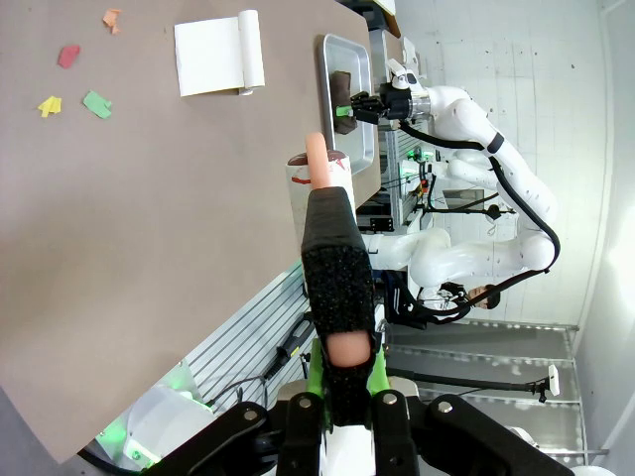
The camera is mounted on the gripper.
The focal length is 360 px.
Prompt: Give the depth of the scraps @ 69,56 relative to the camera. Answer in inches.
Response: 10.5 in

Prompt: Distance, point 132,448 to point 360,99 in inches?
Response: 34.8 in

